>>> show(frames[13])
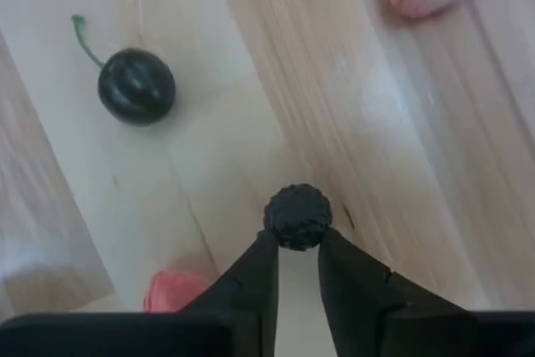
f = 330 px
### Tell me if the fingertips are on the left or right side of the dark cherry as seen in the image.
right

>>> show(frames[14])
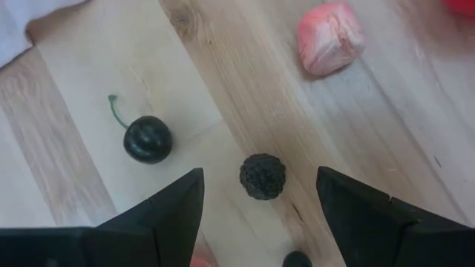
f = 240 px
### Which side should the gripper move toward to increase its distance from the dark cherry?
right

